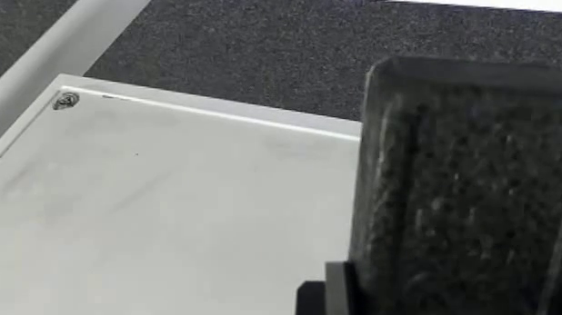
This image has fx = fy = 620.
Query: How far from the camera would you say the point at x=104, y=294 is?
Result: About 44.1 cm.
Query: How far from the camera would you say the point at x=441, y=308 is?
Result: About 14.2 cm.
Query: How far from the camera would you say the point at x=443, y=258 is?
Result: About 13.9 cm.
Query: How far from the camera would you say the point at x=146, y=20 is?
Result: About 222.5 cm.
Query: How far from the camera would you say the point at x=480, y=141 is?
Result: About 13.2 cm.
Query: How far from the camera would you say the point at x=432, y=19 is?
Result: About 164.5 cm.
